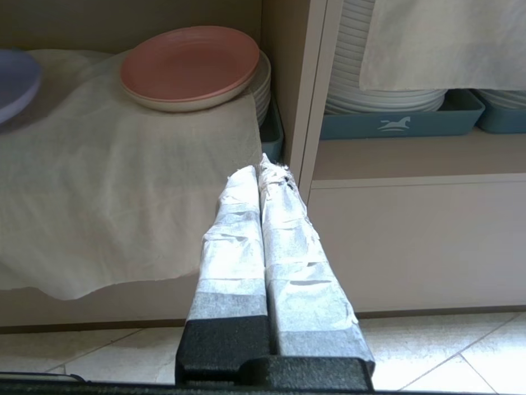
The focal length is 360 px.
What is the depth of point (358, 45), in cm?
43.7
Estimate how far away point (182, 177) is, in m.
0.456
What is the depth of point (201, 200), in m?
0.469
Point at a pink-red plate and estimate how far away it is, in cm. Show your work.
Pixel: (190, 65)
Opposite edges: (122, 66), (258, 62)
Size in pixels = √((258 − 122)² + (66 − 62)²) = 136 px
Real size ≈ 19.1 cm
Distance = focal length × real size ÷ size in pixels = 360 × 19.1 ÷ 136 = 50.6 cm
